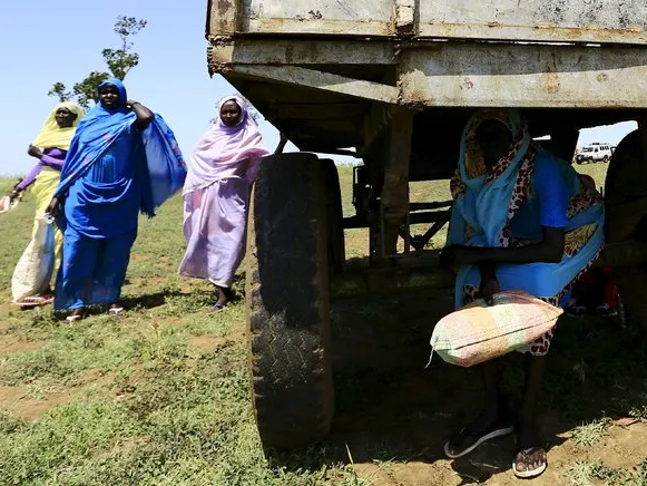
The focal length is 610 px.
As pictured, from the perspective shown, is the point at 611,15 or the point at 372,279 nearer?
the point at 611,15

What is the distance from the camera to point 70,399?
3631mm

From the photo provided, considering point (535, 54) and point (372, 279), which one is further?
point (372, 279)

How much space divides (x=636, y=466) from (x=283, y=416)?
1.44m

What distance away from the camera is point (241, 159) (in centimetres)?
559

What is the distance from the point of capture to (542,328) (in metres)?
2.35

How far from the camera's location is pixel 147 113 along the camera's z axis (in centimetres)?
561

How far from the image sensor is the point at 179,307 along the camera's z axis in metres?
5.66

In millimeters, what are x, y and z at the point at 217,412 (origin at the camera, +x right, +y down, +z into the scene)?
(-554, 890, 3171)

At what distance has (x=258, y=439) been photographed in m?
2.83

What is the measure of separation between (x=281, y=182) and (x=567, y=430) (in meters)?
1.70

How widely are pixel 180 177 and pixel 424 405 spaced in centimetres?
391

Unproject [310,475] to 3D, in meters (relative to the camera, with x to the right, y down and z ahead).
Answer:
(-0.06, 0.96, 2.51)

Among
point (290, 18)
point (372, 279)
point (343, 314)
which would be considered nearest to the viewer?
point (290, 18)

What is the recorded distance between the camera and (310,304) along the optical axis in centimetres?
240

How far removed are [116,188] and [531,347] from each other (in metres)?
4.29

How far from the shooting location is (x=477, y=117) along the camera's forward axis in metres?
2.53

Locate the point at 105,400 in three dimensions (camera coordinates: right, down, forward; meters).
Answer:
(-1.27, 0.92, 3.52)

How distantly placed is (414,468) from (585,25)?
1.82 metres

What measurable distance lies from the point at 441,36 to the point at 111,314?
457 cm

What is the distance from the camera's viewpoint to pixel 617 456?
8.33 ft

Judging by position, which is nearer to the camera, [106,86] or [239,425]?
[239,425]

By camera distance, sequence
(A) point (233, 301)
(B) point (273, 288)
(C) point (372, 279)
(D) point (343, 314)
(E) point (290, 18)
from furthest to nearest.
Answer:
(A) point (233, 301) > (D) point (343, 314) > (C) point (372, 279) > (B) point (273, 288) > (E) point (290, 18)
